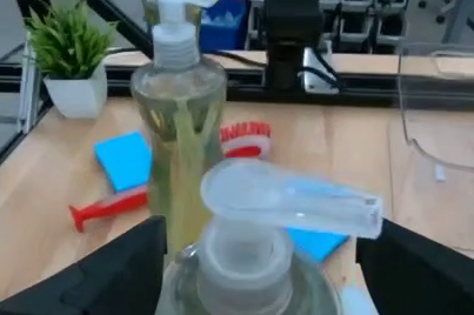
To back off from the soap bottle at (179, 85), should the gripper slide right or left?
Answer: Right
Would carrying the soap bottle at (179, 85) to the red brush at (245, 138) move it farther from the camera or closer to the camera?
Answer: Farther
To drag the soap bottle at (179, 85) across to the red brush at (245, 138), does it go up or down in the image?
Answer: Down
